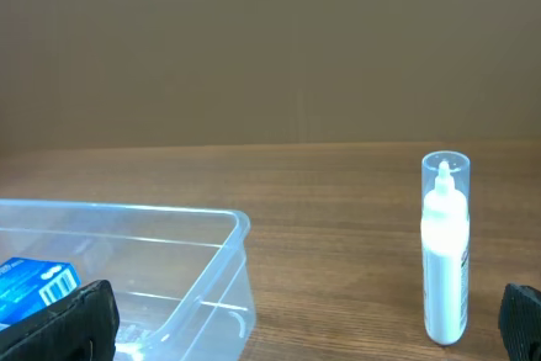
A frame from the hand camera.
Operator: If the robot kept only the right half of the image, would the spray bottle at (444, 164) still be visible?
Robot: yes
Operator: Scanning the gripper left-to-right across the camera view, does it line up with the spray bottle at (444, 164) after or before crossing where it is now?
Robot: after
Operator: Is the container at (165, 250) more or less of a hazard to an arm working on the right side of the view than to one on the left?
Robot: less
